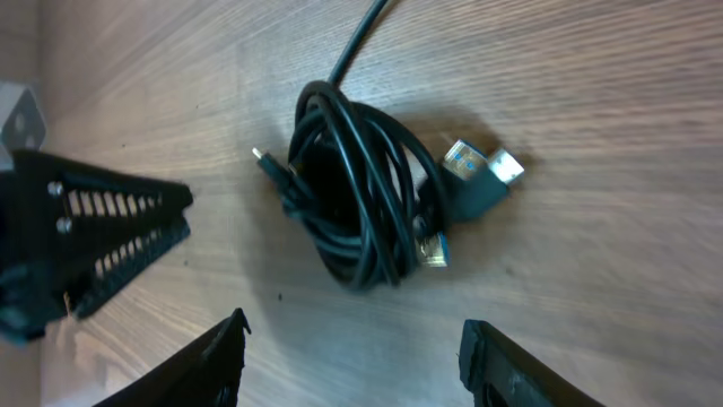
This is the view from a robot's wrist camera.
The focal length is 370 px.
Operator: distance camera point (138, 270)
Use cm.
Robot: 22.2
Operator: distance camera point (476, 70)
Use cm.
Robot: 17.3
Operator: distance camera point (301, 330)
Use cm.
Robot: 24.5
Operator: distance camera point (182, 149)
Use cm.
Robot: 34.0
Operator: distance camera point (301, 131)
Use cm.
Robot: 19.0
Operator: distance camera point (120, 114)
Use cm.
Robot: 42.9
